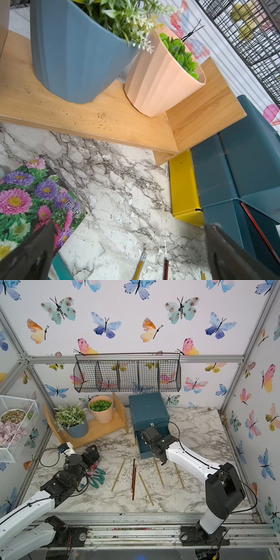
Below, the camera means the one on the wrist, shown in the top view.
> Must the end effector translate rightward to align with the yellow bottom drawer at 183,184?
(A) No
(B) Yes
(B)
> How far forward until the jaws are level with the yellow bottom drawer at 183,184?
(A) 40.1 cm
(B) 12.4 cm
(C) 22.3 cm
(C)
